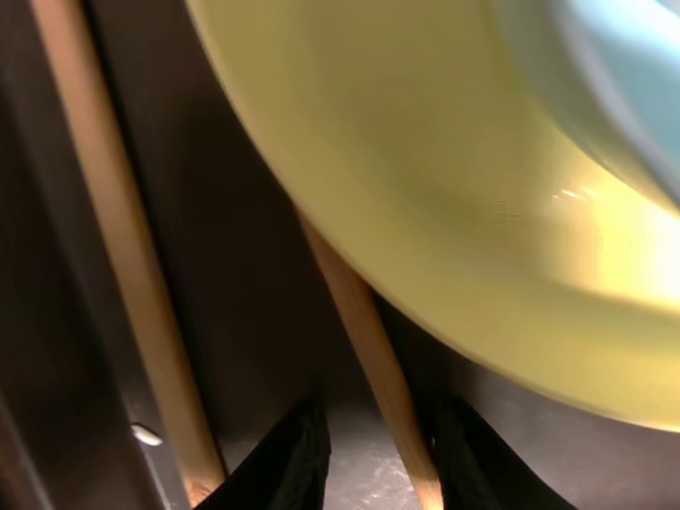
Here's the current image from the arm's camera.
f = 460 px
In the depth comparison of point (286, 85) and point (27, 466), the closer one is point (286, 85).
